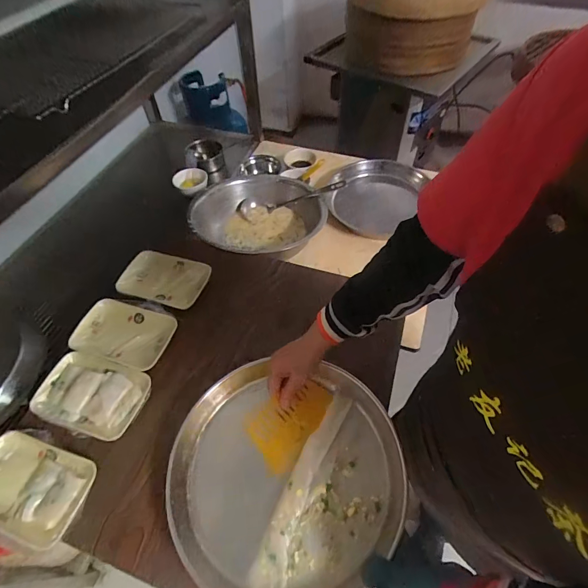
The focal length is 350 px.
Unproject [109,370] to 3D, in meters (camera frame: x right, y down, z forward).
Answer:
(-0.337, 0.141, 0.640)

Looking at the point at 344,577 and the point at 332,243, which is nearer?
the point at 344,577

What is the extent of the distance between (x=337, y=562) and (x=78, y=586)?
2.674 feet

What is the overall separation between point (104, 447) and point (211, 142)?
1.034 meters

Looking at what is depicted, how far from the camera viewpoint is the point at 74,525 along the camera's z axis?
1.637 feet

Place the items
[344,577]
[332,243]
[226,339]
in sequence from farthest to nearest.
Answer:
[332,243], [226,339], [344,577]

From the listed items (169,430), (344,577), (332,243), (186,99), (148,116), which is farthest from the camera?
(186,99)

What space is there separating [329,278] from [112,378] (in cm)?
46.5

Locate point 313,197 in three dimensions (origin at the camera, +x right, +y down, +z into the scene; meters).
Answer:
(0.056, -0.280, 1.015)

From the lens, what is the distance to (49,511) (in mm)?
511

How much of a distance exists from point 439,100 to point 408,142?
0.647 ft

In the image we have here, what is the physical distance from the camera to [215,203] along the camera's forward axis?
0.997 meters

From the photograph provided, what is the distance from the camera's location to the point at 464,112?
6.420 ft

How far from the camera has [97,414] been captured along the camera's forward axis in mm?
591

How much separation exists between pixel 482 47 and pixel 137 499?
189.8cm

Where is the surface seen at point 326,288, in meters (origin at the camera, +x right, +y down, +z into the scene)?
(0.070, -0.012, 0.764)

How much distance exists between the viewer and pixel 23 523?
1.669 ft

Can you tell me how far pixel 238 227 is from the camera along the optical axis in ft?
3.349

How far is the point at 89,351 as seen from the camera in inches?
26.41

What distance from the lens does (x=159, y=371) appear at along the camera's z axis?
64.8 cm

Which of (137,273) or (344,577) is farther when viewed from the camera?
(137,273)

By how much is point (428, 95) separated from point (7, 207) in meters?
1.490

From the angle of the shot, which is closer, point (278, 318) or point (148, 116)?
point (278, 318)
